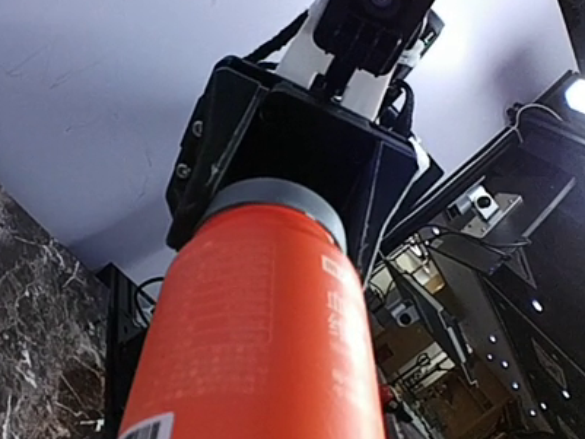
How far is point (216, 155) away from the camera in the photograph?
0.17 metres

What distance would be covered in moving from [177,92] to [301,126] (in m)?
0.53

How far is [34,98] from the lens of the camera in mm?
633

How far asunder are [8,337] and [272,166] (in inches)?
14.28

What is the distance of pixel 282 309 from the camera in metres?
0.09

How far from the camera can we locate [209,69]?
2.274 feet

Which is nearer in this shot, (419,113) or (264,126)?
(264,126)

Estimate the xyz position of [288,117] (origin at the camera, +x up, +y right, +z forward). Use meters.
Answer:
(0.043, -0.002, 0.210)

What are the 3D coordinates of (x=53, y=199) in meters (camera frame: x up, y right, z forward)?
(0.028, -0.364, 0.704)

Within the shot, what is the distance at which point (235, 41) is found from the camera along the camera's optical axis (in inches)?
27.00

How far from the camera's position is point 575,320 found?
453.6 centimetres

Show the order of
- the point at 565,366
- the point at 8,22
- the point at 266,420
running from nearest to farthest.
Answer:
the point at 266,420, the point at 8,22, the point at 565,366

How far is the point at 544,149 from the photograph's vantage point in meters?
0.82

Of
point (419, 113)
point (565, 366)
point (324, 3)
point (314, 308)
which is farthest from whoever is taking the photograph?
point (565, 366)

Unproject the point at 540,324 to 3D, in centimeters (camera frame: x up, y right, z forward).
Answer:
(-122.5, 287.0, 523.9)

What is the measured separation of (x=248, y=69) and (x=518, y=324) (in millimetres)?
6084

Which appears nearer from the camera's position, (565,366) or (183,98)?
(183,98)

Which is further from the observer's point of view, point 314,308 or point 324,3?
point 324,3

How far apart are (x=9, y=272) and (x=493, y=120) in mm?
824

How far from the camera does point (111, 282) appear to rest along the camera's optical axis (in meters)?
0.74

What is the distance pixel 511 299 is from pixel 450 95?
5320 millimetres

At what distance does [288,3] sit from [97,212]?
1.410ft

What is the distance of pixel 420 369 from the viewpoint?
454.4cm
